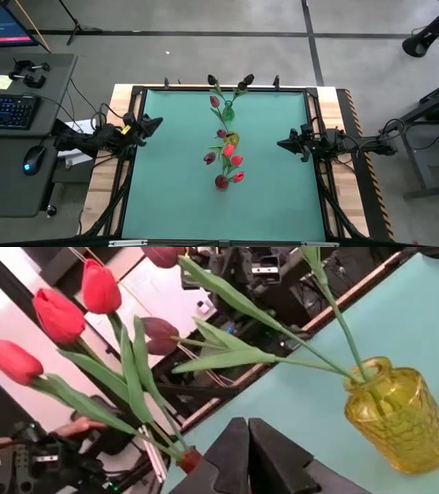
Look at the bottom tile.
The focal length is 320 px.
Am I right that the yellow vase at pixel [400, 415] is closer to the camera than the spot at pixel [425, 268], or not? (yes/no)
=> yes
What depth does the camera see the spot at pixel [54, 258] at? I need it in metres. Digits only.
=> 3.498
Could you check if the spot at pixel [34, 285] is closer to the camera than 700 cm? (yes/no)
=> yes
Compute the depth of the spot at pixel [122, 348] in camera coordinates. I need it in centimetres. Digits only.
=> 29.8
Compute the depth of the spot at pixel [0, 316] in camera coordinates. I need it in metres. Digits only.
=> 3.416
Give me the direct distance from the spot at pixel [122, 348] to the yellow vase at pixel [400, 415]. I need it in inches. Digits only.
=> 9.6
